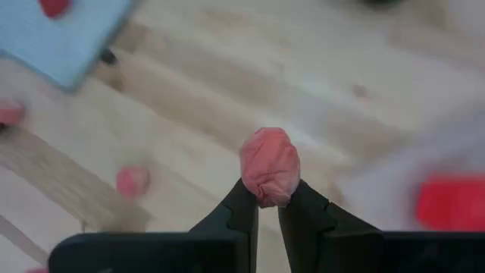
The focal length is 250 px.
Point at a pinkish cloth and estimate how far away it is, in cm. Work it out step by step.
Pixel: (268, 154)
Edge pixels: (268, 127), (271, 206)
Span in pixels = √((271 − 268)² + (206 − 127)²) = 79 px
Actual span ≈ 3.1 cm
Distance = focal length × actual span / span in pixels = 250 × 3.1 / 79 = 9.8 cm
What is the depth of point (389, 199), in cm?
19.1
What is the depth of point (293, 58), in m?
0.240
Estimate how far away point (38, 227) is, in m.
0.257
